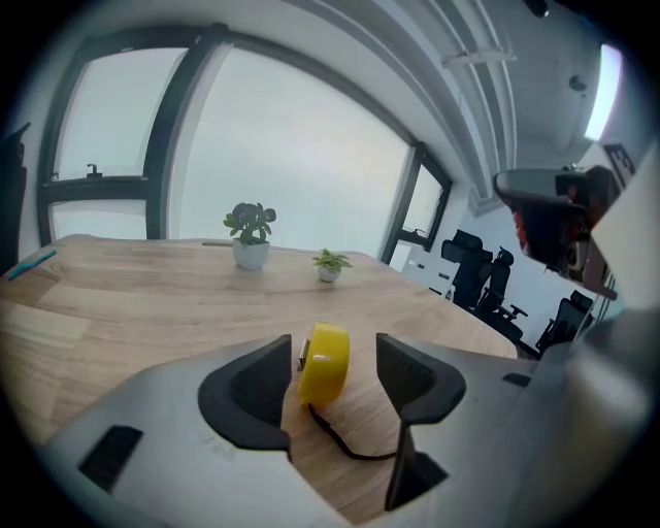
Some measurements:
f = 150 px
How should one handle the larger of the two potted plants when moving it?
Grip it gently by the pot and keep it upright so that the soil does not spill.
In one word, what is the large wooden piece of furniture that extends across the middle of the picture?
Table
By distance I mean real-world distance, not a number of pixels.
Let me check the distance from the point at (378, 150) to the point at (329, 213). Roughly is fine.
Roughly 66 cm.
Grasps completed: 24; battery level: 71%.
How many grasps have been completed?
A total of 24 grasps have been completed.
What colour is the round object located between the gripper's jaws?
Bright yellow
